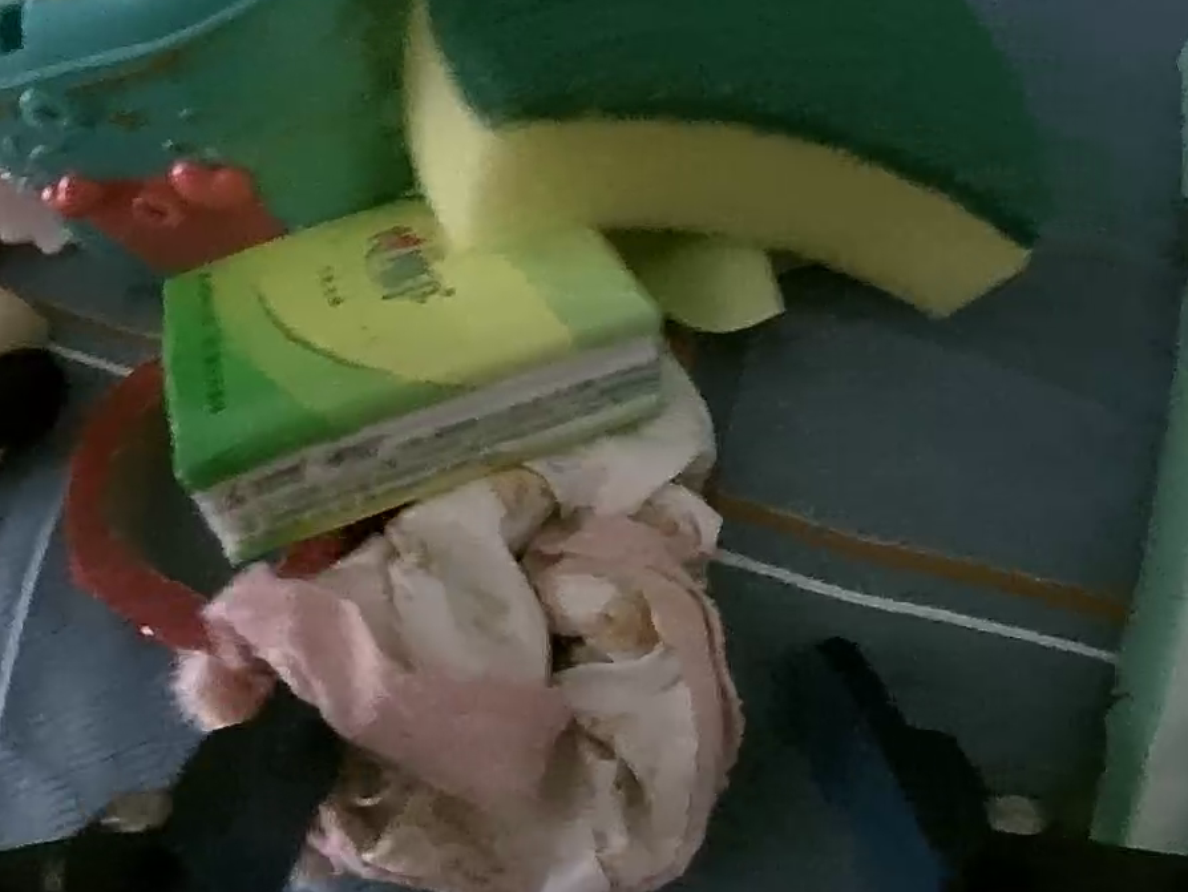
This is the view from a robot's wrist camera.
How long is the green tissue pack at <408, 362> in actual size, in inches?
around 2.4 in
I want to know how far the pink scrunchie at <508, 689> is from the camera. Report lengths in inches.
around 3.7 in
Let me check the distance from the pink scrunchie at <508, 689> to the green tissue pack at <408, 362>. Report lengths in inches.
around 1.6 in
